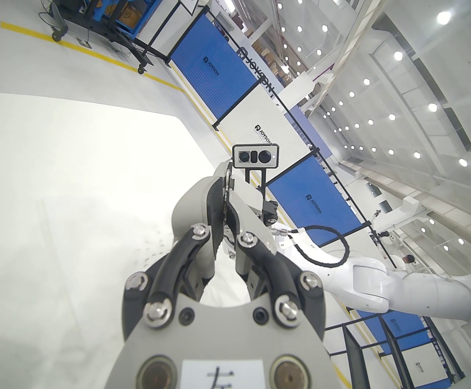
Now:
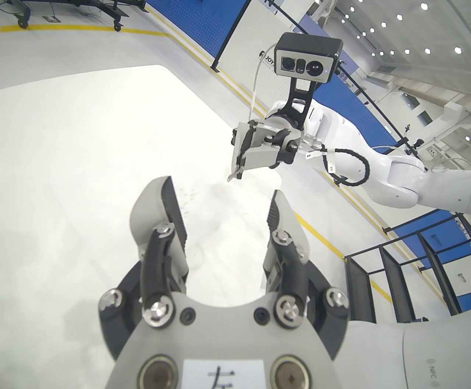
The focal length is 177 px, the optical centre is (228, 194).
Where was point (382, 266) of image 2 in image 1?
[344, 348]
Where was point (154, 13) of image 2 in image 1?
[175, 70]
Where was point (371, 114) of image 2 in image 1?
[339, 193]
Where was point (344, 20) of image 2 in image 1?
[326, 116]
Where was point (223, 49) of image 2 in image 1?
[226, 114]
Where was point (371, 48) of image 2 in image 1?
[344, 141]
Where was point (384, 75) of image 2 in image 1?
[353, 164]
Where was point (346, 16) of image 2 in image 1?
[328, 113]
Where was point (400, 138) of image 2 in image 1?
[364, 221]
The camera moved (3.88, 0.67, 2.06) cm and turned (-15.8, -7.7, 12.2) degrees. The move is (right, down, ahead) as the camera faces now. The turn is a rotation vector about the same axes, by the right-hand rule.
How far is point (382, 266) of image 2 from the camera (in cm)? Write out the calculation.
Match in image 1: (344, 348)
Lens distortion: too large to triangulate
Depth by eye ≈ 257.4 cm
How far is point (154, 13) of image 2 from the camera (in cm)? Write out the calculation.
Match in image 1: (175, 70)
Lens distortion: too large to triangulate
Depth by eye ≈ 262.3 cm
